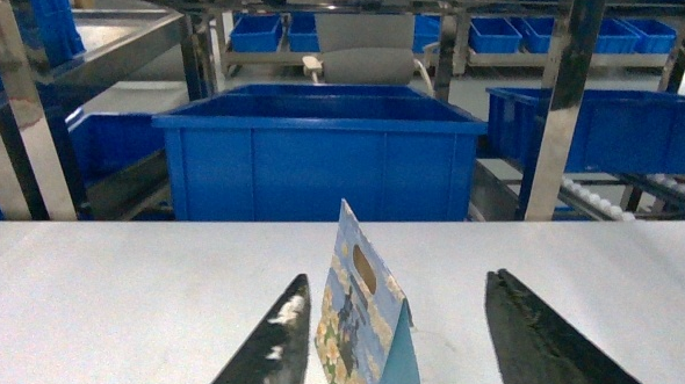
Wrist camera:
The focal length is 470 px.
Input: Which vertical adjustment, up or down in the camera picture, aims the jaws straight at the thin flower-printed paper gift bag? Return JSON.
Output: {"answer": "down"}
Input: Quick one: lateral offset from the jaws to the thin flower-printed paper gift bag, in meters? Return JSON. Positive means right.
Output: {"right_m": -0.005}
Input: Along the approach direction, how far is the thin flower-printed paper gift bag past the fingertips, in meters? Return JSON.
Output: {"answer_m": 0.157}
